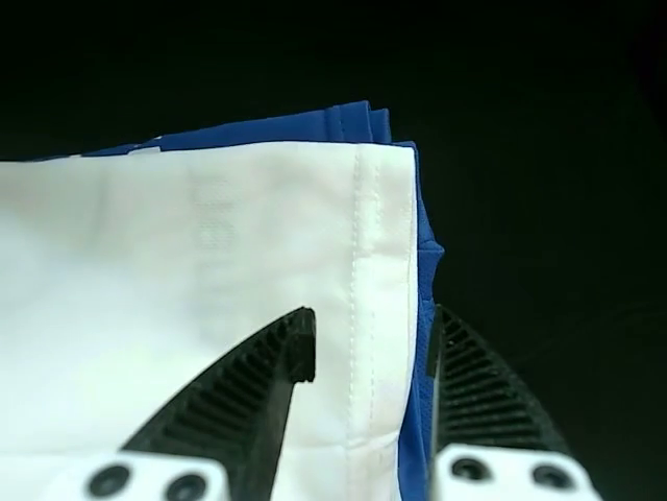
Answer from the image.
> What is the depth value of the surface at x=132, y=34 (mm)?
About 246 millimetres.
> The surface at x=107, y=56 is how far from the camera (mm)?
I'd say 240 millimetres.
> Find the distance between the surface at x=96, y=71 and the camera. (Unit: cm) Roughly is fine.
24 centimetres from the camera.
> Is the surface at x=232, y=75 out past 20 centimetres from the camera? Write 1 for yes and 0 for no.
1
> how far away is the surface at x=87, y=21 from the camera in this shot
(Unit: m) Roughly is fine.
The depth is 0.24 metres.
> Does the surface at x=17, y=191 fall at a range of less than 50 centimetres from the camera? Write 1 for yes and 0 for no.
1
